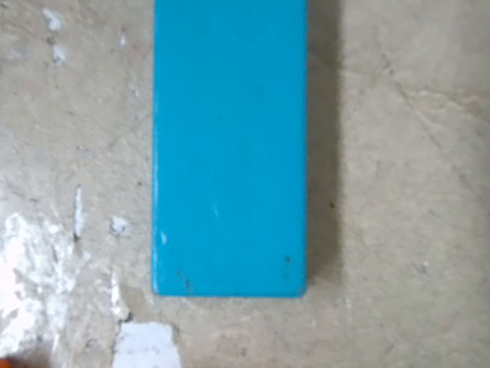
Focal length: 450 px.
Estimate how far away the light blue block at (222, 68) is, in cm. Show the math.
Actual size ≈ 2.8 cm
Edges: (155, 68), (305, 69)
Apparent size = √((305 - 155)² + (69 - 68)²) = 150 px
Depth = focal length × actual size / apparent size = 450 × 2.8 / 150 = 8.4 cm
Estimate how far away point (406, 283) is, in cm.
9.7
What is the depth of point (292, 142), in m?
0.084
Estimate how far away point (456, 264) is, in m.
0.097
